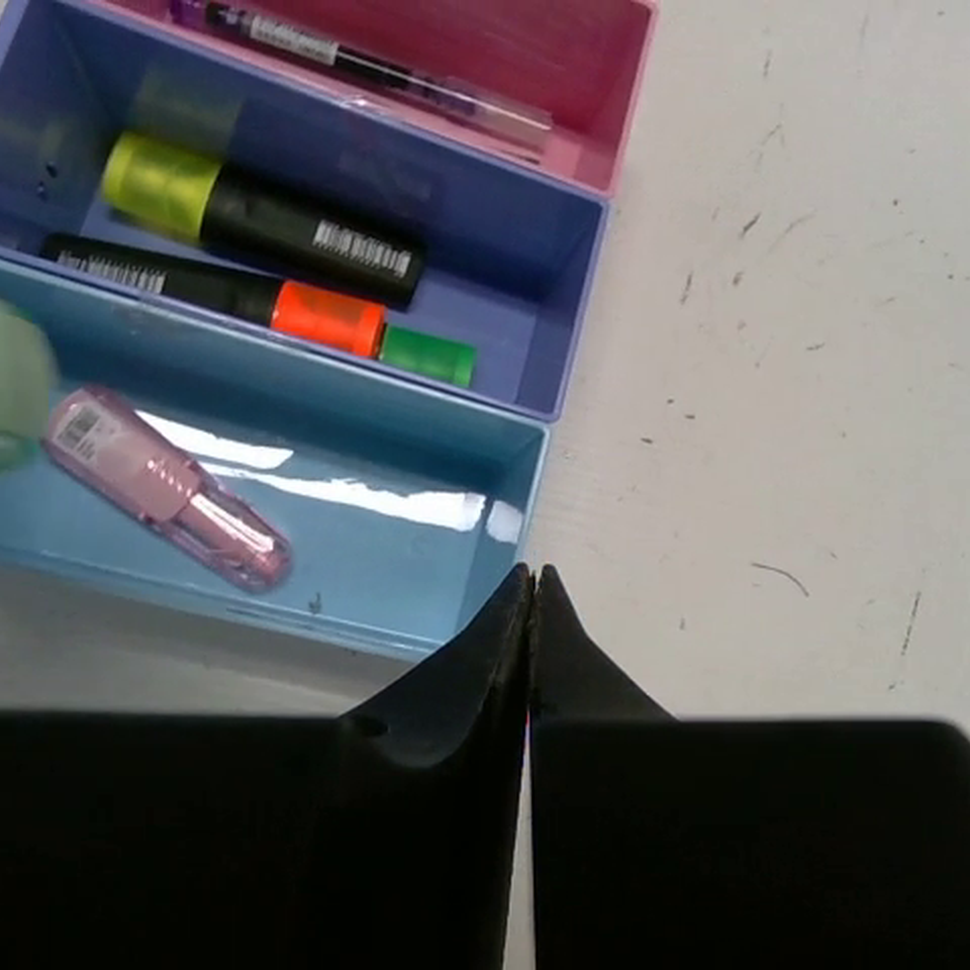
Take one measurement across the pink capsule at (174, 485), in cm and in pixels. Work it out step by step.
Real span ≈ 2.5 cm
Edge pixels: (148, 524), (193, 460)
Span in pixels = √((193 - 148)² + (524 - 460)²) = 78 px
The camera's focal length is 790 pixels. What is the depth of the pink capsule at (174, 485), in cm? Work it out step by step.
Distance from the camera = focal length · real span / span in pixels = 790 · 2.5 / 78 = 25.3 cm
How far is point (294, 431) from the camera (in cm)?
27.2
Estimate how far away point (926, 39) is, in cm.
38.7
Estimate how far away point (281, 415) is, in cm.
26.9
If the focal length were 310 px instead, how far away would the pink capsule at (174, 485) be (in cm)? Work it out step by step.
Distance from the camera = focal length · real span / span in pixels = 310 · 2.5 / 78 = 9.9 cm
